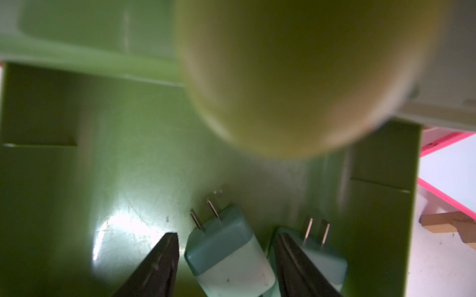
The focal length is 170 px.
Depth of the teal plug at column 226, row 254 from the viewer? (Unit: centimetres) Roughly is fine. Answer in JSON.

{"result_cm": 10}

